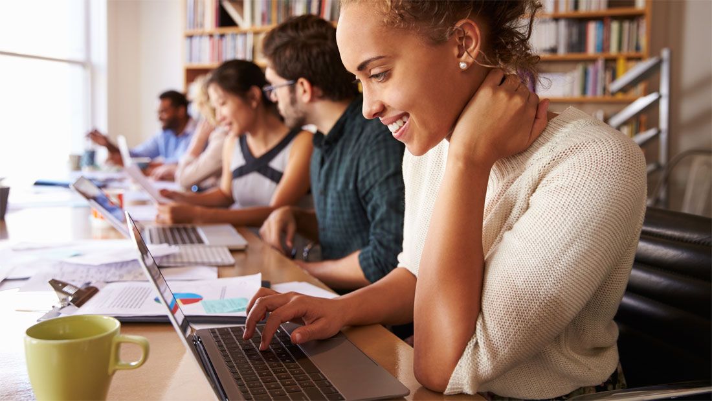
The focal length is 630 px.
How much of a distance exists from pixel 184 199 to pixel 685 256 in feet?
6.25

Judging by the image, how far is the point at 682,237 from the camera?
1048 millimetres

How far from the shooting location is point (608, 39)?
396cm

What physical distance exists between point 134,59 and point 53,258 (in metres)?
4.92

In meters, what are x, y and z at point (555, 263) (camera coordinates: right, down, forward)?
(0.24, 0.07, 0.74)

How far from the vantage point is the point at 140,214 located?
6.95ft

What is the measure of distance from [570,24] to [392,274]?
11.3ft

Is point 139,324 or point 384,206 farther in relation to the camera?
point 384,206

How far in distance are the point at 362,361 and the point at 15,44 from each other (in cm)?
458

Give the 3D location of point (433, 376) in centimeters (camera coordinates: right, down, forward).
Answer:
(9, 21, 75)

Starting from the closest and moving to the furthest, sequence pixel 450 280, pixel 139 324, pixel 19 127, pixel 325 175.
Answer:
pixel 450 280
pixel 139 324
pixel 325 175
pixel 19 127

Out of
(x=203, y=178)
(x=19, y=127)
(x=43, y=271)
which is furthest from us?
(x=19, y=127)

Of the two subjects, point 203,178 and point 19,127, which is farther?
point 19,127

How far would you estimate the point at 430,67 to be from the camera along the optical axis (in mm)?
855

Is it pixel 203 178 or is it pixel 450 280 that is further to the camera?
pixel 203 178

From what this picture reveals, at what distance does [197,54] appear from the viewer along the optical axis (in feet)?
16.5

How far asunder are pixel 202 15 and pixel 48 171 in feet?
5.74

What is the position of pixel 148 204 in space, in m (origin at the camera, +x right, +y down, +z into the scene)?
(-0.81, 0.02, 2.43)

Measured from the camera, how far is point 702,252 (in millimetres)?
1000

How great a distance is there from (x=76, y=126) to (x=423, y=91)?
5260 mm

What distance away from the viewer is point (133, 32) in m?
5.79

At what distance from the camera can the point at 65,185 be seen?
9.46ft

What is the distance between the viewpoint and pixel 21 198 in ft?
7.95
